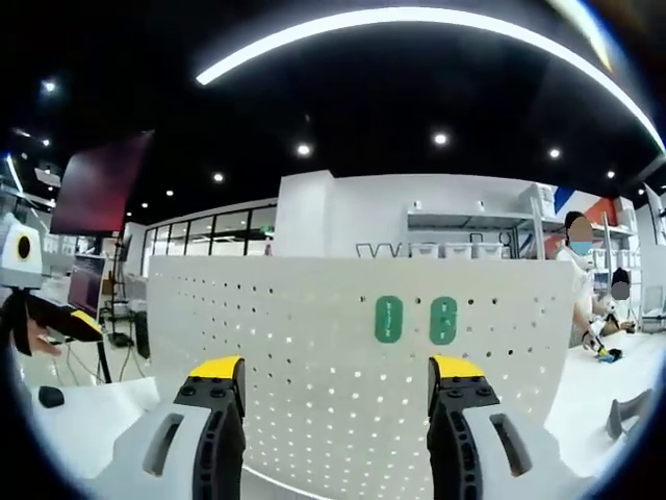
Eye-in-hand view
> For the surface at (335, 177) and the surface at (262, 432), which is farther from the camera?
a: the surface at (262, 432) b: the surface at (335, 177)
b
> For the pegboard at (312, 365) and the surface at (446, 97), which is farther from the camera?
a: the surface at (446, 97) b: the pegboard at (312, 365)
a
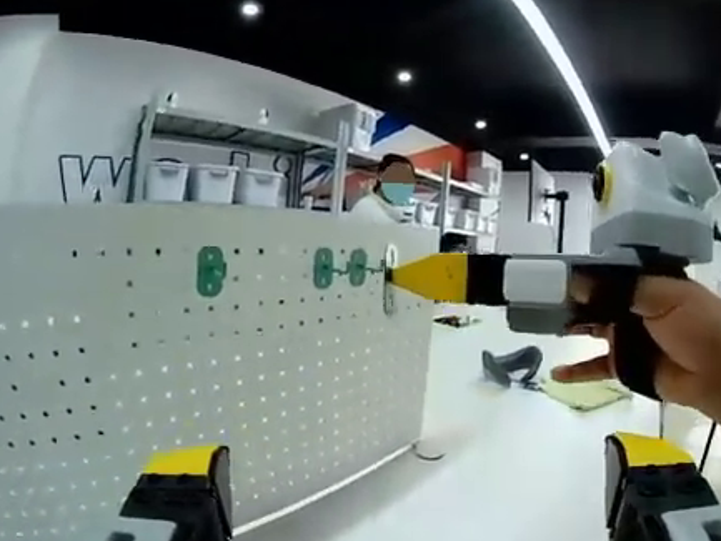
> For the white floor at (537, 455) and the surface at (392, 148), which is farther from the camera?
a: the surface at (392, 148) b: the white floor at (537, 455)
a
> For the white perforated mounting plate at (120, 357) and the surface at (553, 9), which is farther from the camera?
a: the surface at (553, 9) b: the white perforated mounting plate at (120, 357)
a
